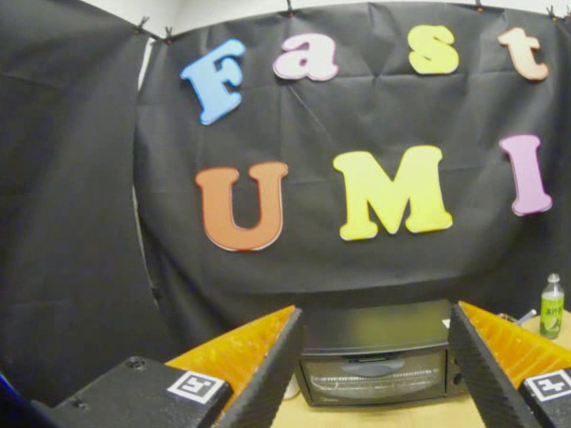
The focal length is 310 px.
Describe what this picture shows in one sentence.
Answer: A gripper with two orange fingers faces a dark appliance on a table, with a bottle off to the right and colourful letters spelling "Fast UMI" on a black backdrop behind.
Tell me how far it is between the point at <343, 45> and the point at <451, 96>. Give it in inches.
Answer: 17.9 inches
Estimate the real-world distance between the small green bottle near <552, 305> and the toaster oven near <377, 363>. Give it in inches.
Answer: 18.0 inches
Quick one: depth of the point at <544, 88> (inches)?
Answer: 29.8 inches
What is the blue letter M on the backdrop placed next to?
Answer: The letter M is yellow, not blue, and it sits between the U and the I.
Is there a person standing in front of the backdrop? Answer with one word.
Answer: No
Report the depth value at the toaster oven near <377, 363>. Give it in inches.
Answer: 17.1 inches
